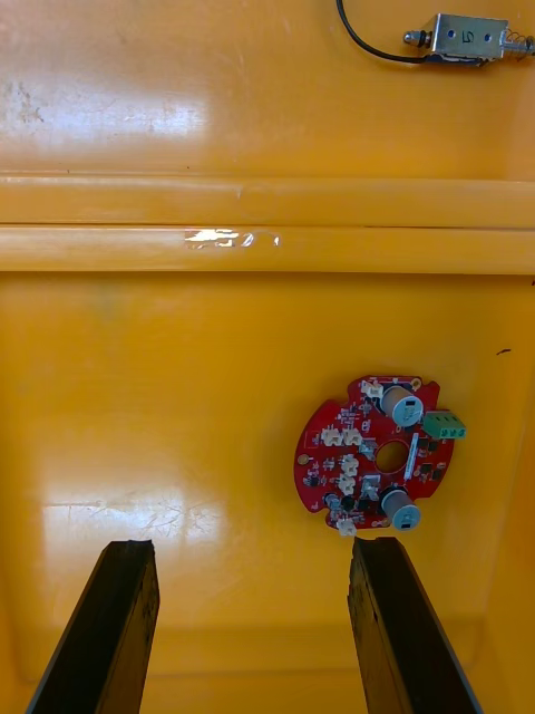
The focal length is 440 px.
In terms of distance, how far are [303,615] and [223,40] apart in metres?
0.316

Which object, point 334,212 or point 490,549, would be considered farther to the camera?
point 490,549

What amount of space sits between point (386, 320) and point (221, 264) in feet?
0.352

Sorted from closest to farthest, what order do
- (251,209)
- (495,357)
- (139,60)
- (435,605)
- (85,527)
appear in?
(251,209) → (139,60) → (495,357) → (85,527) → (435,605)

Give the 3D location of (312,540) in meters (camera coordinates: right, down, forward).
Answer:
(0.033, 0.115, 0.258)

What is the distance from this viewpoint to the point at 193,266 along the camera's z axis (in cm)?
14.7

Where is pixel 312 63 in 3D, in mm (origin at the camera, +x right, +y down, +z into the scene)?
(24, -122, 187)

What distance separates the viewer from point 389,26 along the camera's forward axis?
0.604ft

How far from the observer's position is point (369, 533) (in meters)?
0.259

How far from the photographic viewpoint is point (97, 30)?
0.593 ft

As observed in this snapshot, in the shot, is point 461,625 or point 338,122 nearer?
point 338,122

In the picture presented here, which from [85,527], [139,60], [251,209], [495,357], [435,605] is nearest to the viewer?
[251,209]

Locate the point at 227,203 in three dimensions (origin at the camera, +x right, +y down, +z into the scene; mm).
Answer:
(-9, -46, 141)

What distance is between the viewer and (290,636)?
279mm

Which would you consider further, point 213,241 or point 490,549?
point 490,549

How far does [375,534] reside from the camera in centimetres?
25.9

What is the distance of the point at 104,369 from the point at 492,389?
204 millimetres

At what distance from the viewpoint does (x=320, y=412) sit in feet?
0.718

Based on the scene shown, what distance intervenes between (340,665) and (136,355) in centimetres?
24.8

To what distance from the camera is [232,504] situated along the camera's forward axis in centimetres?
24.8

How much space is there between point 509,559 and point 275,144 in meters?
0.266

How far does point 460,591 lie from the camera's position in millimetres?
275

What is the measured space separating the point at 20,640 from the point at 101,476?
13.5 centimetres
